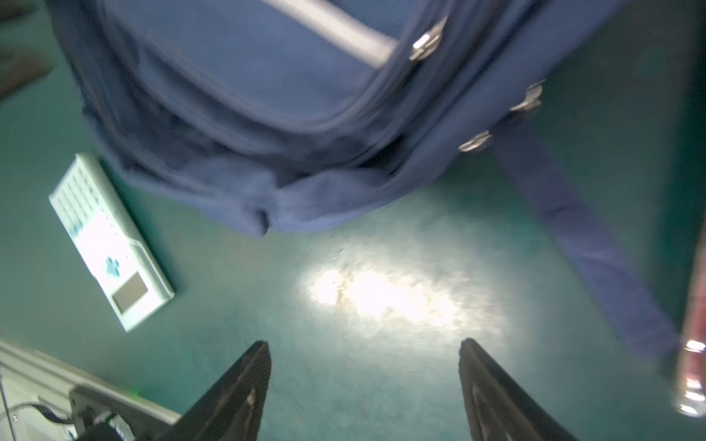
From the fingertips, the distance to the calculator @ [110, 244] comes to 12 inches.
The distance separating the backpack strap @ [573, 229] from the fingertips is 6 inches.
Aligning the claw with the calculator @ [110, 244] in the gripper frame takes 10 inches left and 2 inches down.
